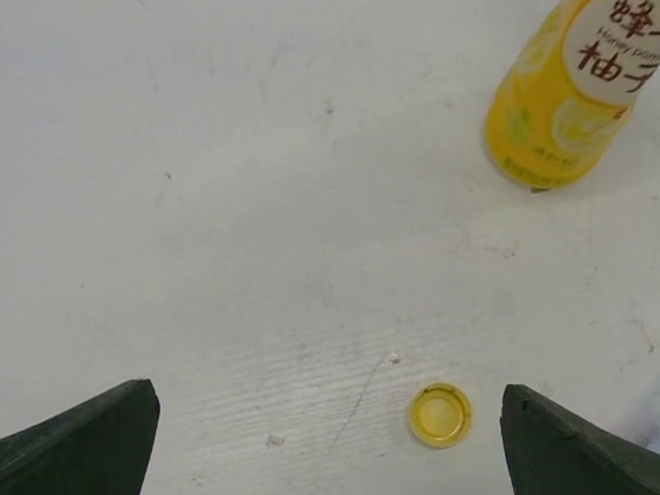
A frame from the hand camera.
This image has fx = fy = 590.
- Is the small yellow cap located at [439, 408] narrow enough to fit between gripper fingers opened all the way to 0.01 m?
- No
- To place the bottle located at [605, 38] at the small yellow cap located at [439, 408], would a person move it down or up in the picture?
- Down
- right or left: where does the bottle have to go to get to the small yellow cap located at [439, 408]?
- Left
